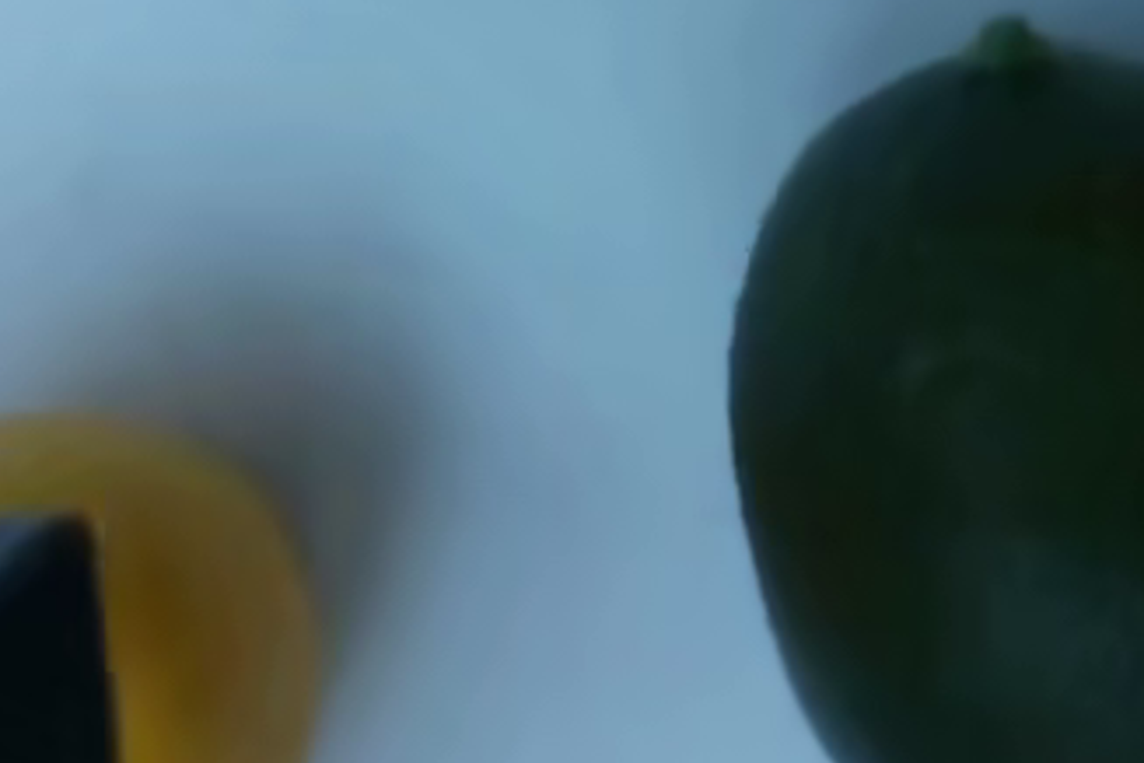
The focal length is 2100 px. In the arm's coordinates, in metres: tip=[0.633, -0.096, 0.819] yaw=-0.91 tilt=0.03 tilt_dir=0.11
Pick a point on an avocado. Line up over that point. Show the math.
Avocado: at (1093, 460)
Going straight down, the gripper lands at: (824, 288)
Offset right in the image ≈ 0.019 m
Offset up in the image ≈ -0.007 m
Image right, in the arm's axes = (cos(yaw), sin(yaw)) = (cos(-0.91), sin(-0.91)) = (0.614, -0.790)
Image up, in the arm's axes = (-sin(yaw), cos(yaw)) = (0.790, 0.614)
Move = offset right · image right + offset up · image up = 0.019 · (0.614, -0.790) + (-0.007) · (0.790, 0.614) = (0.006, -0.019) m
Target = tip + move = (0.633, -0.096) + (0.006, -0.019) = (0.639, -0.115) m
Distance to move = √(0.006² + (-0.019)²) = 0.01992 m
Lined up already (within 0.02 m)? 0.01992 < 0.02, so yes
